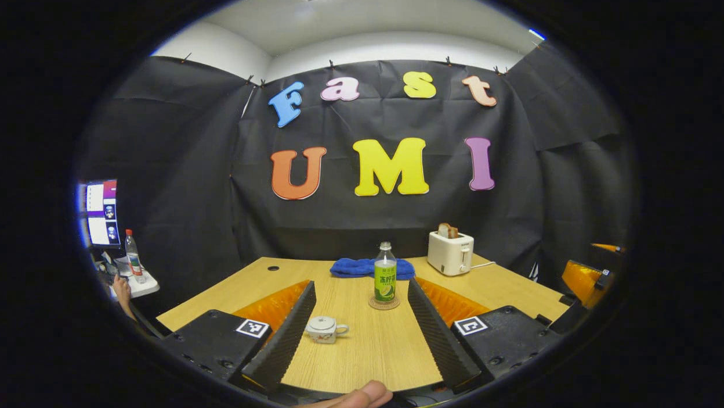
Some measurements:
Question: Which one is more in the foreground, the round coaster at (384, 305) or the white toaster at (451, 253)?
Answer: round coaster

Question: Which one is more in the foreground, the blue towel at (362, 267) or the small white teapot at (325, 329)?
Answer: small white teapot

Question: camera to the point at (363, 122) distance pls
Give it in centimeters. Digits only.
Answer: 83.4

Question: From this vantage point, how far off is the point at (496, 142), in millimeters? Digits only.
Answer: 701

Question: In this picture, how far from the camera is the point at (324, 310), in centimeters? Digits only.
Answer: 41.2

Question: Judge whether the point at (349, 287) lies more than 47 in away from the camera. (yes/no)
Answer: no

